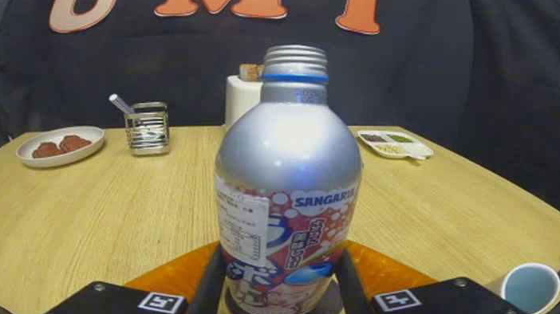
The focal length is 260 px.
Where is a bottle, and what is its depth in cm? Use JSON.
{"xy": [287, 158], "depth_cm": 9.4}
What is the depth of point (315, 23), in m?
0.569
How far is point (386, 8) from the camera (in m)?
0.559
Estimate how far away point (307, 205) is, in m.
0.095
